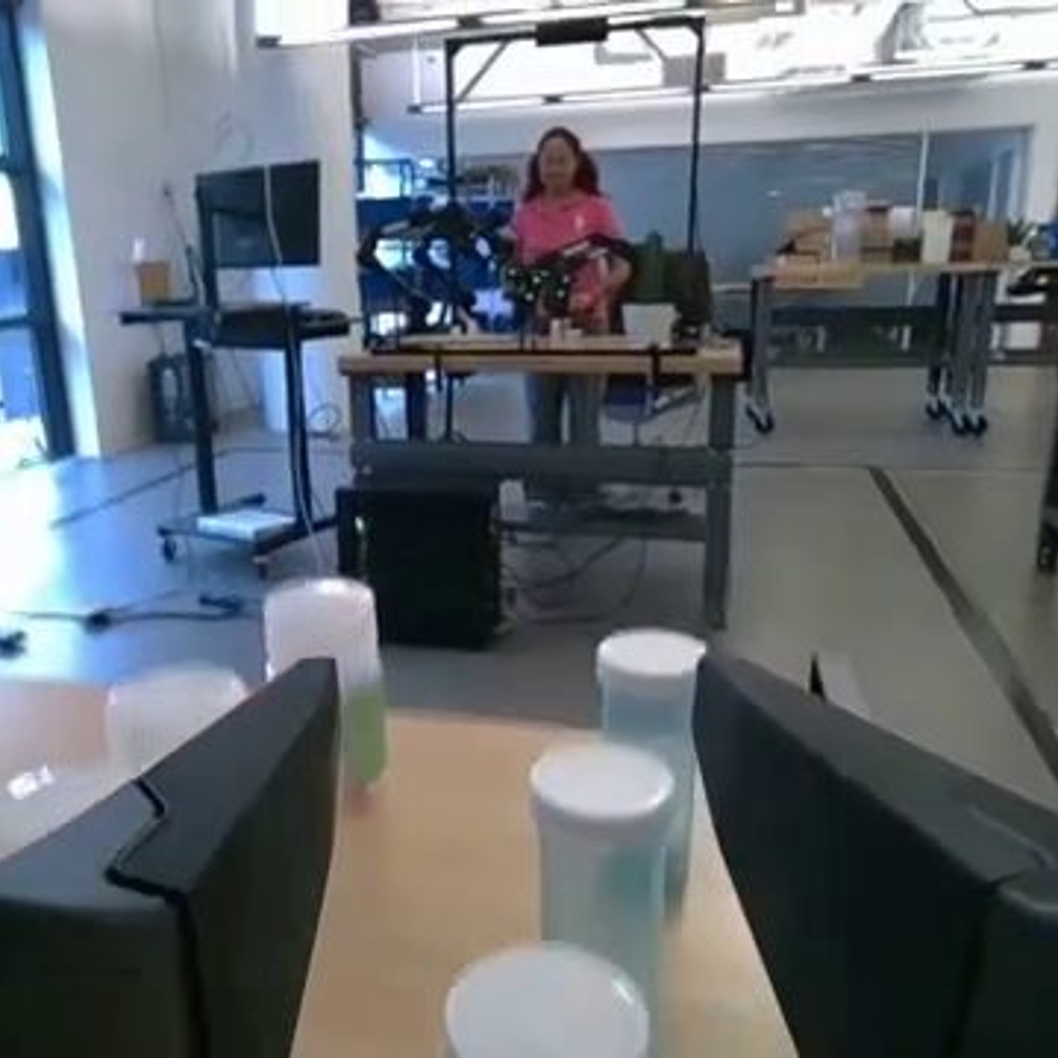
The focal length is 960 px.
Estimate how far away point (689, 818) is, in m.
0.236
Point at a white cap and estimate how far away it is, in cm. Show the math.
Position in the image: (545, 1000)
Endpoints: (448, 1000), (642, 1000)
Size in the image = 642 - 448 = 194 px
Physical size ~ 2.5 cm
Distance = focal length * physical size / size in the image = 960 * 2.5 / 194 = 12.4 cm
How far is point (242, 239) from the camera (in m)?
3.372
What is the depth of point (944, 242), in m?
4.827
